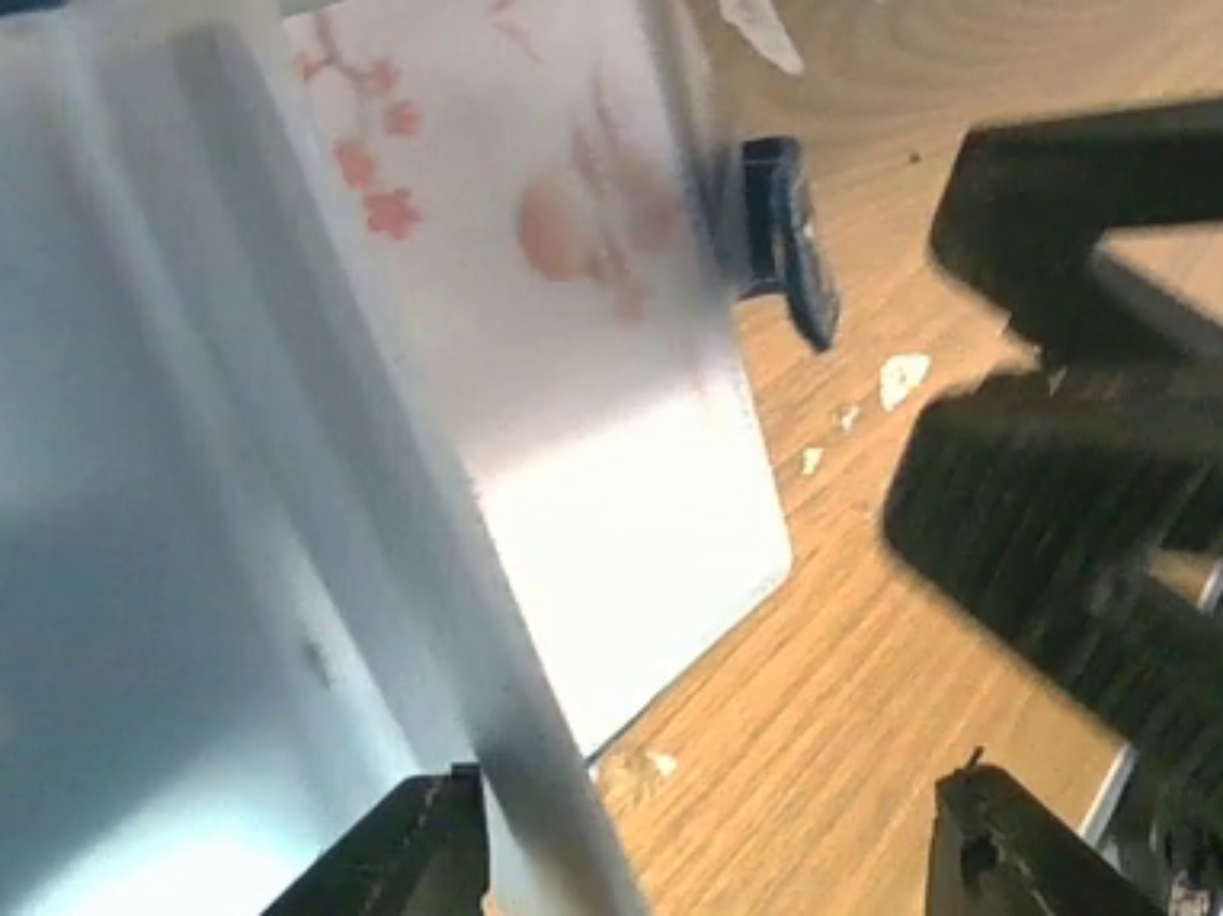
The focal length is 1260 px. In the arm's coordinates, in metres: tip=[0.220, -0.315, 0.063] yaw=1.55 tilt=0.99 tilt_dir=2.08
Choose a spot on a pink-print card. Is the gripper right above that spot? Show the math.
Pink-print card: at (504, 136)
Going straight down, the gripper lands at: (326, 746)
Gap right in the image: about 0.021 m
Gap up in the image: about 0.062 m
Image right, in the arm's axes = (cos(yaw), sin(yaw)) = (cos(1.55), sin(1.55)) = (0.021, 1.000)
Image up, in the arm's axes = (-sin(yaw), cos(yaw)) = (-1.000, 0.021)
Move = gap right * image right + gap up * image up = 0.021 * (0.021, 1.000) + 0.062 * (-1.000, 0.021) = (-0.062, 0.022) m
New position = tip + move = (0.220, -0.315) + (-0.062, 0.022) = (0.158, -0.293) m
Distance to move = sqrt((-0.062)^2 + 0.022^2) = 0.066 m
Lined up (within 0.02 m)? 0.066 >= 0.02, so no
